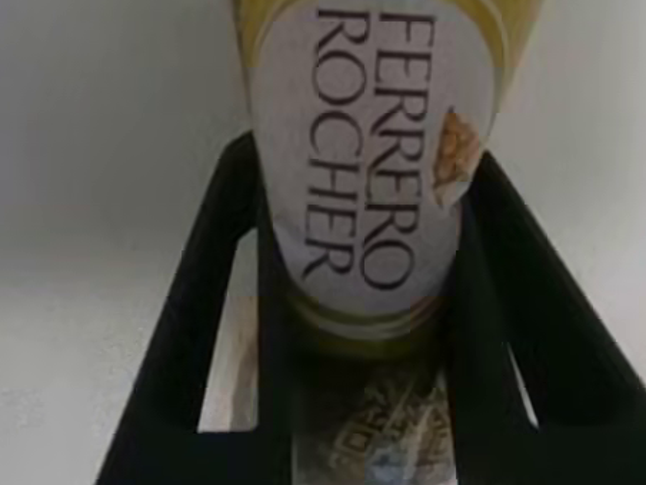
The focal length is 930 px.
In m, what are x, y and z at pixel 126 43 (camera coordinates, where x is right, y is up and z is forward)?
(-0.028, 0.028, 0.126)

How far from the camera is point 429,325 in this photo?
3.96 inches

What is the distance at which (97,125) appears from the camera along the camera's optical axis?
0.128 meters

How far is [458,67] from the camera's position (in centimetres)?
8.5

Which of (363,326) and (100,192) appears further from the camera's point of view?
(100,192)

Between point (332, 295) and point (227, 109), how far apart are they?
4.4 centimetres

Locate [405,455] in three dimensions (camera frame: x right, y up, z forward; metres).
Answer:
(0.009, -0.024, 0.107)

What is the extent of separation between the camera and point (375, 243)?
9.3 cm

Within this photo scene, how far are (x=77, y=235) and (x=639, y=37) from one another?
0.088 m

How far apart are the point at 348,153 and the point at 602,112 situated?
0.220 ft

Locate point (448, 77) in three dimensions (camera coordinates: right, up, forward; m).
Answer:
(0.011, 0.015, 0.085)

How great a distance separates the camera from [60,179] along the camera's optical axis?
12.9 centimetres

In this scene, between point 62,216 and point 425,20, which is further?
point 62,216

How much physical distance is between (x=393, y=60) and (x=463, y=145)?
0.012m

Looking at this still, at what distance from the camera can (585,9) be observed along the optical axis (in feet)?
0.450

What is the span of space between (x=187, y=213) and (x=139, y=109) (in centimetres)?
1.7

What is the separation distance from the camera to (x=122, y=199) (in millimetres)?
131

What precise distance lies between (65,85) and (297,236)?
0.165 feet

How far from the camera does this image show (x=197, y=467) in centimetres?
7.8

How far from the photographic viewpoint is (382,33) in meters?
0.082
